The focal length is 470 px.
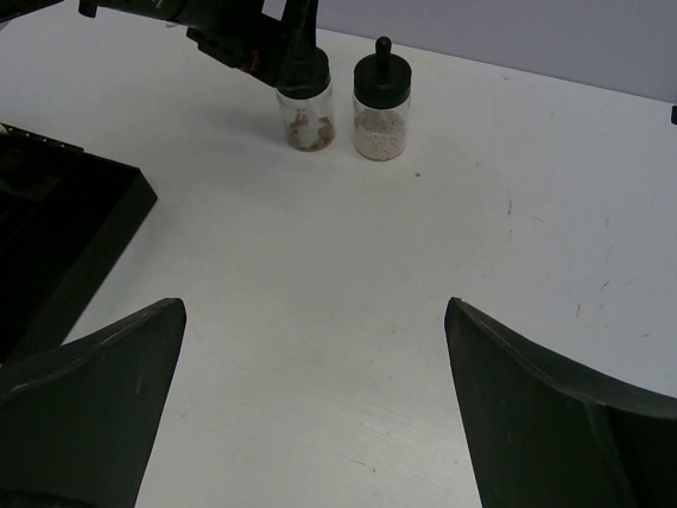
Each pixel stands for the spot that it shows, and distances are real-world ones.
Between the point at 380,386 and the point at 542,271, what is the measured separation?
0.694 ft

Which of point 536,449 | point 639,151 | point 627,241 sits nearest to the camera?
point 536,449

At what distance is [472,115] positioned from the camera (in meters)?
0.601

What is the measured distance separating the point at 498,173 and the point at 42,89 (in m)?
0.647

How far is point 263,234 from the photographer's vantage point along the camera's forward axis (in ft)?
1.737

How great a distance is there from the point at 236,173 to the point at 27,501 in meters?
0.523

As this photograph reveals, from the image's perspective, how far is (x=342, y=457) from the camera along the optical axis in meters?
0.412

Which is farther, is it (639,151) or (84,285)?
(639,151)

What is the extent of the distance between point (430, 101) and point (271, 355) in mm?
389

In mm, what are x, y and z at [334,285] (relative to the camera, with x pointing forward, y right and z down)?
(495, -5, 33)

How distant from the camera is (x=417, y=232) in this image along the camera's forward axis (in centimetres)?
52.2

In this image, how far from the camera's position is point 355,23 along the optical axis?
2.206 ft

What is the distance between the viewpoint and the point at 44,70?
2.250 ft

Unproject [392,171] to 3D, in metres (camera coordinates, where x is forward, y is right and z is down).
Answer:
(0.564, 0.065, -0.099)

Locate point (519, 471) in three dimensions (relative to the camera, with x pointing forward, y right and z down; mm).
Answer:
(93, 37, 44)

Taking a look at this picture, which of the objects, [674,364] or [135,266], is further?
[135,266]

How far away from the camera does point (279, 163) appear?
57.8 cm

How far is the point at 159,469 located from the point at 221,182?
12.72 inches

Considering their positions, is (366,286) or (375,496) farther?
(366,286)

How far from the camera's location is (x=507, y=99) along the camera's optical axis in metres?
0.612

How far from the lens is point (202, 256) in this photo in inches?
20.44

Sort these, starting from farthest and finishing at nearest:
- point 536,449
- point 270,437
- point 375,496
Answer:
1. point 270,437
2. point 375,496
3. point 536,449

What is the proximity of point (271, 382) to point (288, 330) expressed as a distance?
0.179 ft
